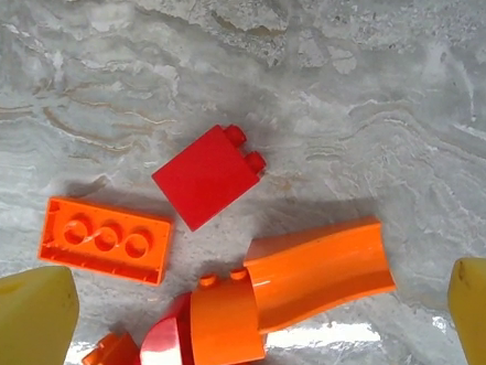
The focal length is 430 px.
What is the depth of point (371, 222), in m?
0.201
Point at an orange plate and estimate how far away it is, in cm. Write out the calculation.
Position in the image: (106, 239)
Opposite edges: (44, 227), (166, 253)
Span in pixels = √((166 - 44)² + (253 - 227)²) = 125 px
Physical span ≈ 6.3 cm
Distance from the camera = focal length · physical span / span in pixels = 430 · 6.3 / 125 = 21.7 cm
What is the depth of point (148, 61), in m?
0.227
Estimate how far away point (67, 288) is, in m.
0.090
